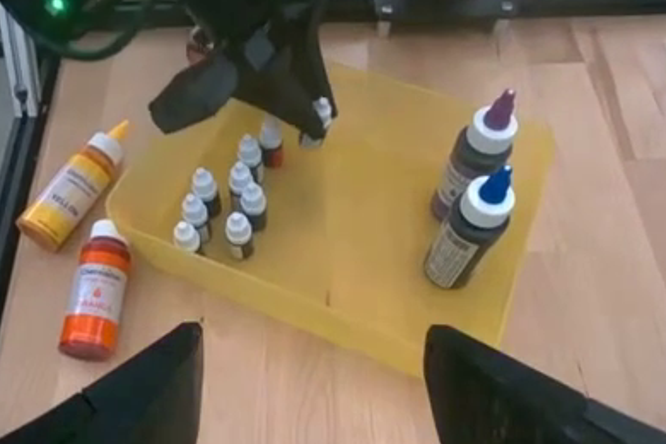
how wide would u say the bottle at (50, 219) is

roughly 1.2 in

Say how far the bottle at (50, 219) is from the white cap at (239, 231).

roughly 5.5 in

